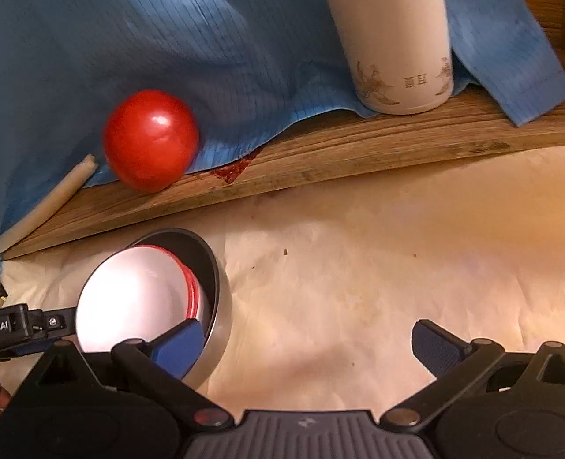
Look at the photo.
Let me know the depth of the blue cloth near column 127, row 25. A rough figure will do. (Use "absent" if it's out of view.) Answer: approximately 6 inches
Locate a cream paper and estimate the distance from the camera (inches). (Use "absent" if it's out of view.) Answer: column 392, row 272, 8 inches
Point to a red tomato. (Use "absent" if it's out of view.) Answer: column 149, row 140
Could you estimate how far point column 521, row 113 is from the camera? A rough figure will do. Answer: approximately 6 inches
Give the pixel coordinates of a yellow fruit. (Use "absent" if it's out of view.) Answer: absent
